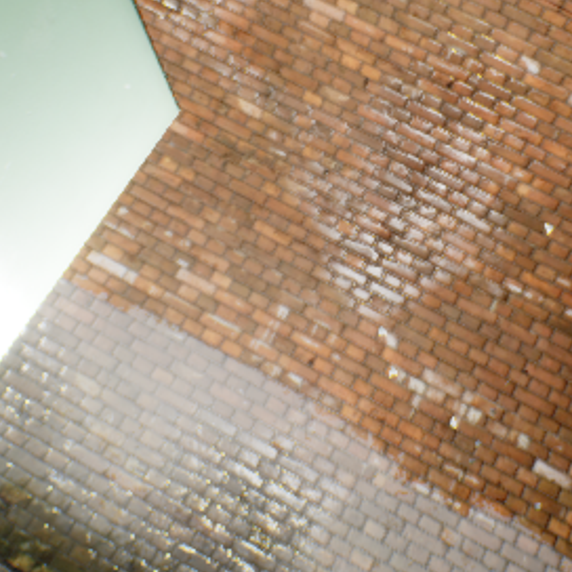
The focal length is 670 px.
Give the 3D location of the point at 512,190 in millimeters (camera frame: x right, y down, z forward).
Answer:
(1571, -663, 4469)

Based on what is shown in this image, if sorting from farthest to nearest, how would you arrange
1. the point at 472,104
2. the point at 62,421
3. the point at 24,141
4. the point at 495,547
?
1. the point at 62,421
2. the point at 495,547
3. the point at 472,104
4. the point at 24,141

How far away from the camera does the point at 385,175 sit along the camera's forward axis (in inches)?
187

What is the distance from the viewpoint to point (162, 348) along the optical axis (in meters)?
5.00

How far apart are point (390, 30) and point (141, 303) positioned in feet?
8.48

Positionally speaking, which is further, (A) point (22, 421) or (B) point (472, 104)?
(A) point (22, 421)

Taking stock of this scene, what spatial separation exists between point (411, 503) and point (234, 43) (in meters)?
3.39

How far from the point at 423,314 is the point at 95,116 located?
13.1ft

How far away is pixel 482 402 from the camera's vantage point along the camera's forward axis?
4775 millimetres

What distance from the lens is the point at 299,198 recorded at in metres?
4.96

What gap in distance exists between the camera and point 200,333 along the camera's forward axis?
500 cm

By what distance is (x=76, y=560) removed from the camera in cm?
480

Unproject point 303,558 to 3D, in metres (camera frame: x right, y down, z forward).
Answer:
(0.16, 1.67, 4.72)

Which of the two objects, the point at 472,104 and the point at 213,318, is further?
the point at 213,318

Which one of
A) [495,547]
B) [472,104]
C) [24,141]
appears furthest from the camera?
[495,547]

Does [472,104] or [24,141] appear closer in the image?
[24,141]

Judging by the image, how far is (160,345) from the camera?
16.4ft

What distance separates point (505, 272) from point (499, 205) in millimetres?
489

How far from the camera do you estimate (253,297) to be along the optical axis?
5.01m

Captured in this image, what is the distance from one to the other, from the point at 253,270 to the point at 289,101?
125cm

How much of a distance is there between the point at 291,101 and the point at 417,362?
6.78 feet

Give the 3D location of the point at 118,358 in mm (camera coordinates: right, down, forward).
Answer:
(-1107, 441, 5012)

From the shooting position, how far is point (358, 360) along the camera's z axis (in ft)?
16.0
